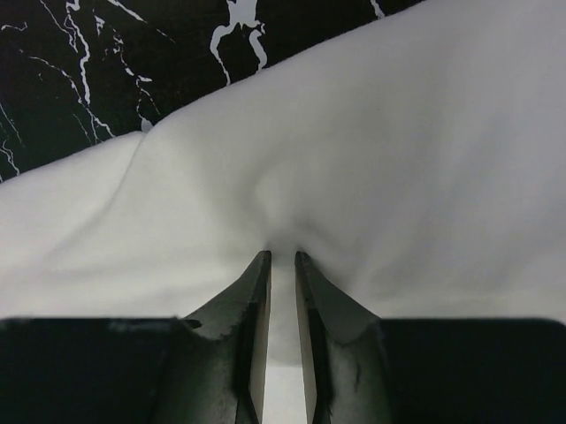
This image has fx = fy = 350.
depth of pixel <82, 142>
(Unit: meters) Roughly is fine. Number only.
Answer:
0.15
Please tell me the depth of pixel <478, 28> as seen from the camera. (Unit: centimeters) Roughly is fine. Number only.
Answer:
10
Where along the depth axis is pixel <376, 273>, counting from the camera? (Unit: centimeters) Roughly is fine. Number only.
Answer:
14
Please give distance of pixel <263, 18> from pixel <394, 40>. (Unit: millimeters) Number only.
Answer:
46
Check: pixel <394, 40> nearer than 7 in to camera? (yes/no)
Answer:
Yes
